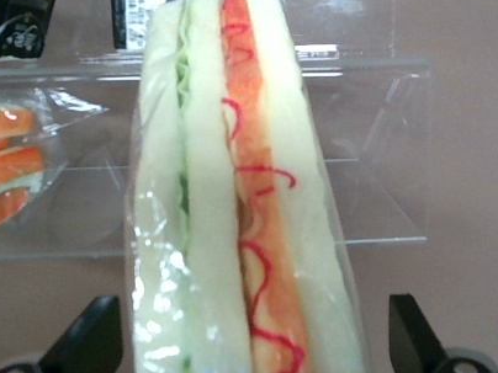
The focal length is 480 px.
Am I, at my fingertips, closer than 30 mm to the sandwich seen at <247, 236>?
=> No
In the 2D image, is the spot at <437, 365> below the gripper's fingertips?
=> Yes
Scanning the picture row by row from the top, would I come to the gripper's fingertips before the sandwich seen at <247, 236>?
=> No
